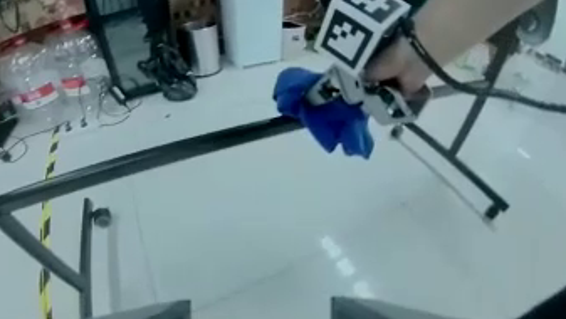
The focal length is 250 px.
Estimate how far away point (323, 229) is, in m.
0.721
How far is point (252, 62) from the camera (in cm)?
149.1
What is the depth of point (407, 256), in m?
0.652
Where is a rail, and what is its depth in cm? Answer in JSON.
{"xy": [143, 160], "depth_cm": 34.7}
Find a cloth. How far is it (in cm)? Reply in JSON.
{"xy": [328, 109], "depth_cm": 36.7}
